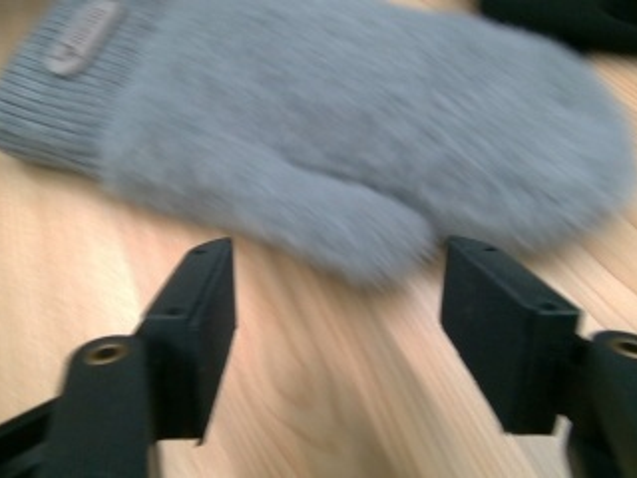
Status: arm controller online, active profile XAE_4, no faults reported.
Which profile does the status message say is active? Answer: The active profile is XAE_4.
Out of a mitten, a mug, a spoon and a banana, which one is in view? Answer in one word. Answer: Mitten
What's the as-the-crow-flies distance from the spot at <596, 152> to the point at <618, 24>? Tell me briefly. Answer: My estimate is 80 millimetres.
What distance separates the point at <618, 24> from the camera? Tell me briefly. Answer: The camera is 171 millimetres from the point at <618, 24>.
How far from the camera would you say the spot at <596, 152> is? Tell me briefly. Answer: I'd estimate 128 millimetres.
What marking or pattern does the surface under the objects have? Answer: It has a light wood grain pattern.
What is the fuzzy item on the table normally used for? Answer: It is worn on a hand to keep it warm.
